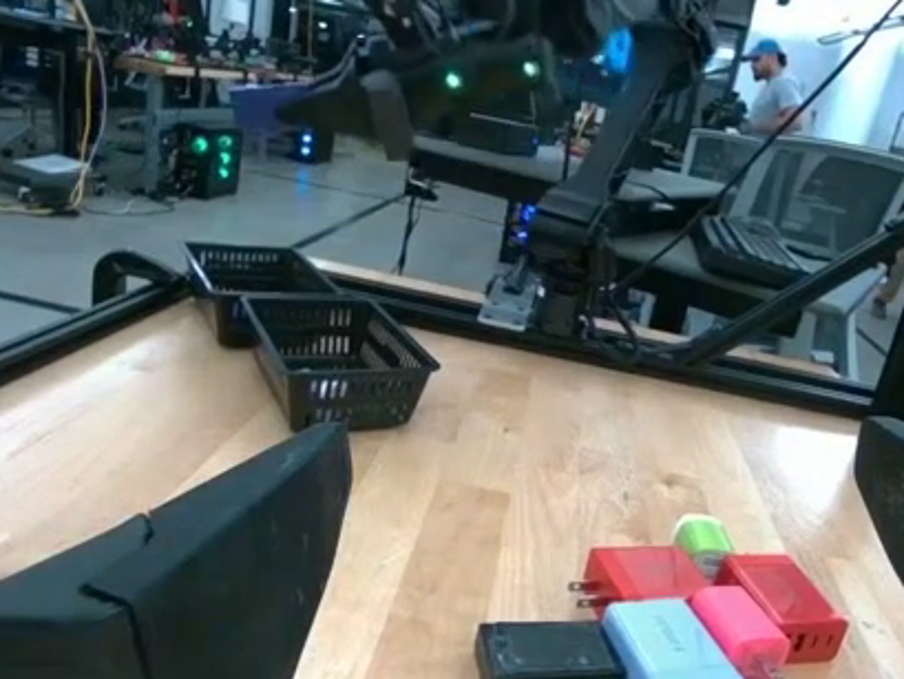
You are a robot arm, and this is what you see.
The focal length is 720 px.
sideways move needed to align with the blue block located at [684, 677]? In cm, please. Format: JSON Count left as positive.
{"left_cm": -5.6}
What is the vertical displacement of the blue block located at [684, 677] from the gripper axis in the tool frame? In cm, please. Format: JSON Use signs: + is up.
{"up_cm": -20.2}
What is the depth gap between the gripper fingertips and the blue block located at [684, 677], along the approach direction only? In cm, please. Format: JSON
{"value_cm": 14.7}
